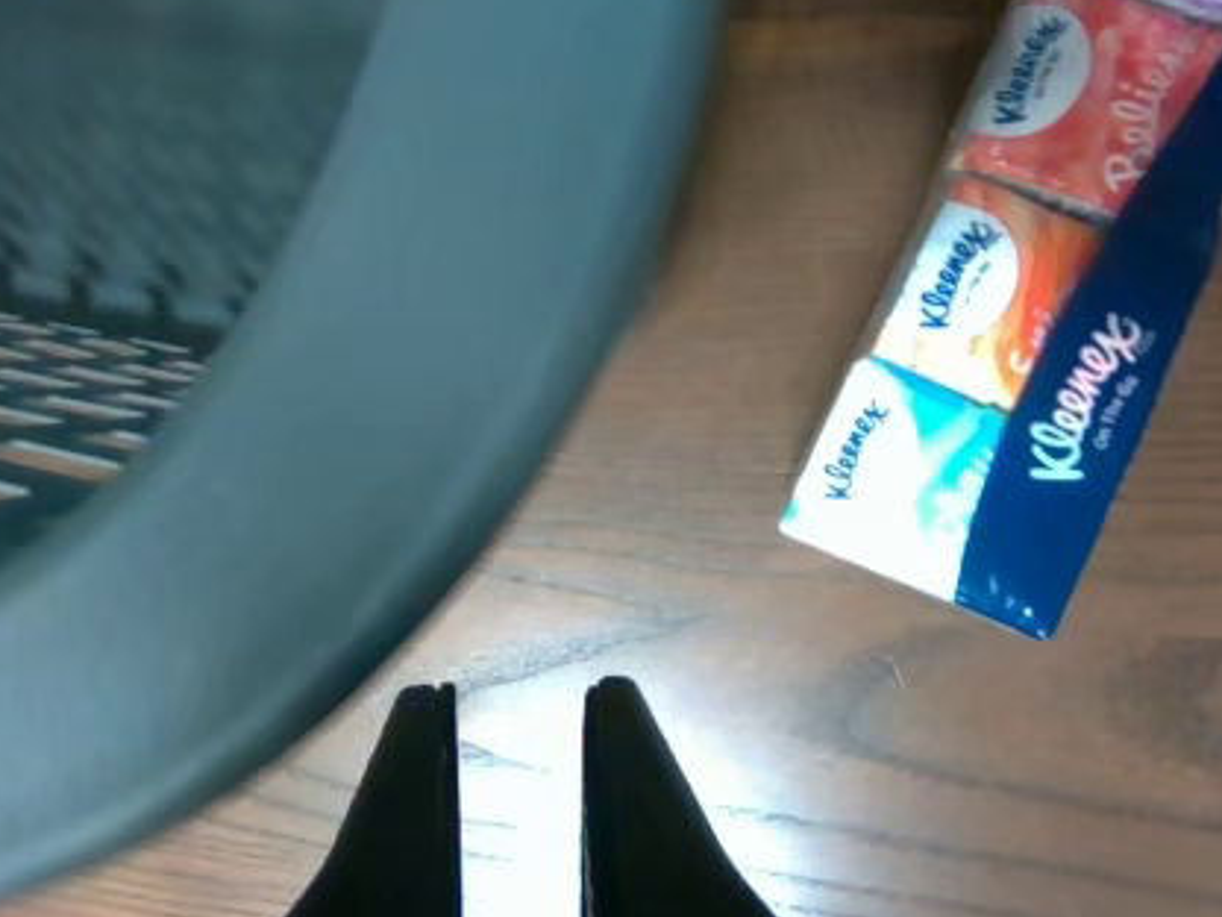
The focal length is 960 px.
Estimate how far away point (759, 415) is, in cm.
31.9
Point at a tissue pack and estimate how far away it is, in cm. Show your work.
Location: (1070, 330)
Endpoints: (950, 148), (1212, 268)
Apparent size = √((1212 − 950)² + (268 − 148)²) = 288 px
Physical size ≈ 7.0 cm
Distance from the camera = focal length × physical size ÷ apparent size = 960 × 7.0 ÷ 288 = 23.3 cm
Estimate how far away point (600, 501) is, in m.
0.333
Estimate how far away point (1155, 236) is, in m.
0.235
